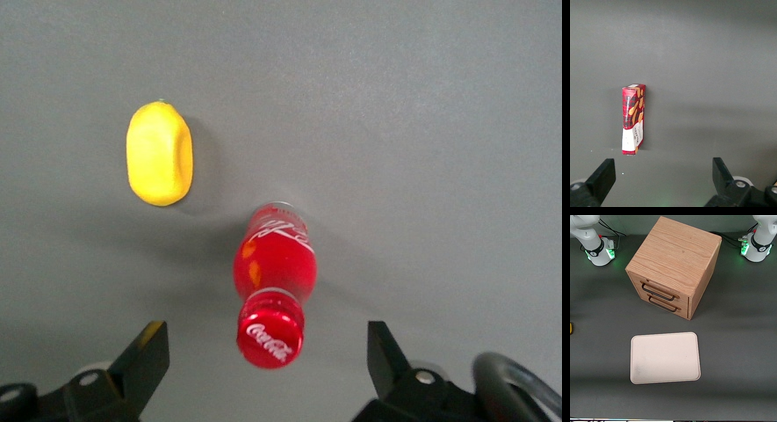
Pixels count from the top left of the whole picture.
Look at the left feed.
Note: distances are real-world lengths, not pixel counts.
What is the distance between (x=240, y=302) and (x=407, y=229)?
17.0 cm

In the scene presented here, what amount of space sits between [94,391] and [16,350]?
32.0cm

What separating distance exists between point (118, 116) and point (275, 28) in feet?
0.493

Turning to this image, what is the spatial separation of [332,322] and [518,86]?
270mm

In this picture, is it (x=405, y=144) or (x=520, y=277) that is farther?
(x=520, y=277)

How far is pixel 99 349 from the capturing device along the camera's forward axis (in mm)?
324

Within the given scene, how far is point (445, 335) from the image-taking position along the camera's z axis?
336 millimetres

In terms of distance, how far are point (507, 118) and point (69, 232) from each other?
40.3 centimetres

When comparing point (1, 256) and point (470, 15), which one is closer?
point (470, 15)

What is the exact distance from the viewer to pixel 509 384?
0.089 meters

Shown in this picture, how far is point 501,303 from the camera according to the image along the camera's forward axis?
1.089 feet

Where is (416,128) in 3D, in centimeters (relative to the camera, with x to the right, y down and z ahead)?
(11.5, -7.2, 29.5)

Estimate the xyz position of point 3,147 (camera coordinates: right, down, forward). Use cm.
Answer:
(-23.9, -5.5, 28.5)

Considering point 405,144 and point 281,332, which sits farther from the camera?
point 405,144

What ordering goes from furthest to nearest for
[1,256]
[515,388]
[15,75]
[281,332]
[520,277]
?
[520,277] → [1,256] → [15,75] → [281,332] → [515,388]

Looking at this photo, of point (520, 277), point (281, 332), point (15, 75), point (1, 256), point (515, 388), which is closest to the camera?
point (515, 388)

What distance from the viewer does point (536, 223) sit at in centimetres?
31.7

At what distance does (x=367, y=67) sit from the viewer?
0.284 m

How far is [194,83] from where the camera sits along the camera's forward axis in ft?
0.920

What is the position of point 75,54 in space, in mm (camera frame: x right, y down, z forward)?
(-170, -128, 273)

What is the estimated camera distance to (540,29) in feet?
0.928

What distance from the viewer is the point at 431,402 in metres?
0.084

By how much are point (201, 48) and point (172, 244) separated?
170 mm
